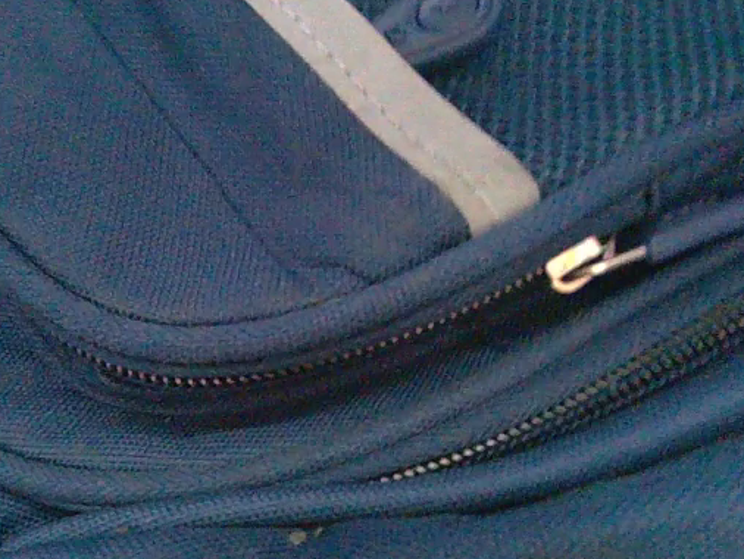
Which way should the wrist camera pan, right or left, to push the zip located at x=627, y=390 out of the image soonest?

Left

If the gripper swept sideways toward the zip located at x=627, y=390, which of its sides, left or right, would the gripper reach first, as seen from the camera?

Left

